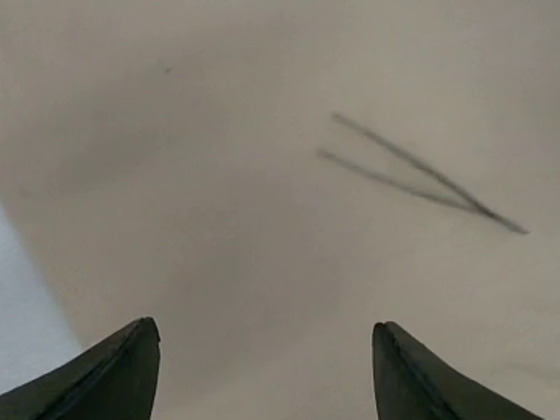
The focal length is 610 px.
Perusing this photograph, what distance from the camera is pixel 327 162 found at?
32.4 cm

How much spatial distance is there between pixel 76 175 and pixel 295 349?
0.146m

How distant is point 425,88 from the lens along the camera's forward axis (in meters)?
0.335

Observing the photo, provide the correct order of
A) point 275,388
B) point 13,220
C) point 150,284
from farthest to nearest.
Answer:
point 275,388 > point 150,284 > point 13,220

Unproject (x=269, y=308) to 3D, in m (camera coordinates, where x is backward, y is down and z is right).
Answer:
(-0.325, 0.053, -0.006)

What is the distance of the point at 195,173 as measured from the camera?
1.005 feet

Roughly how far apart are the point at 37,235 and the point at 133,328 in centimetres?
17.6

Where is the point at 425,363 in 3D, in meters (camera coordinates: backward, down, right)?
(-0.110, 0.029, 0.027)

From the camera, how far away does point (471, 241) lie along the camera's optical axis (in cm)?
35.4

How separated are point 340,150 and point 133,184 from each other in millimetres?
108

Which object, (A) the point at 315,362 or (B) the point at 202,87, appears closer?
(B) the point at 202,87

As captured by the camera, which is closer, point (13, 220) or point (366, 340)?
point (13, 220)

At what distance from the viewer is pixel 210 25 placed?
30.1cm

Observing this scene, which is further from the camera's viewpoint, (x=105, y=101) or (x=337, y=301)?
(x=337, y=301)

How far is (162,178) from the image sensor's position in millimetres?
302

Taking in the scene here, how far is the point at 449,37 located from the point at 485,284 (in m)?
0.143

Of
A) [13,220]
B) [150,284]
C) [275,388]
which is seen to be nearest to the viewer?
[13,220]

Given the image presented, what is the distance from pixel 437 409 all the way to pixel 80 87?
0.247 metres

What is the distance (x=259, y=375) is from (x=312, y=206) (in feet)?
0.319

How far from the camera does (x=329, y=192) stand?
327mm

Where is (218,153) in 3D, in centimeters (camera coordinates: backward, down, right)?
(-30.8, -2.8, -3.1)

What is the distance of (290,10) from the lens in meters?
0.310

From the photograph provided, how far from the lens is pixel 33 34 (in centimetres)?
28.0
